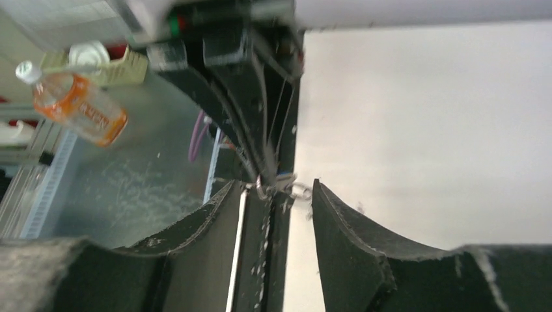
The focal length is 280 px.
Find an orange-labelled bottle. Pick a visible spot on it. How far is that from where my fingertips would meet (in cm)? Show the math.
Where the fingertips would meet: at (275, 187), depth ≈ 14.9 cm
Orange-labelled bottle: at (69, 100), depth ≈ 48.6 cm
Forward = object depth - fingertip depth = 48.6 - 14.9 = 33.7 cm
Right of the fingertips ≈ -36.3 cm
Down from the fingertips ≈ -11.4 cm
Distance = sqrt(forward^2 + right^2 + down^2) = sqrt(33.7^2 + (-36.3)^2 + (-11.4)^2) = 50.8 cm
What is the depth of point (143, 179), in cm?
56.2
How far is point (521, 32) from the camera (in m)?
0.57
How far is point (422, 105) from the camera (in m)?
0.54
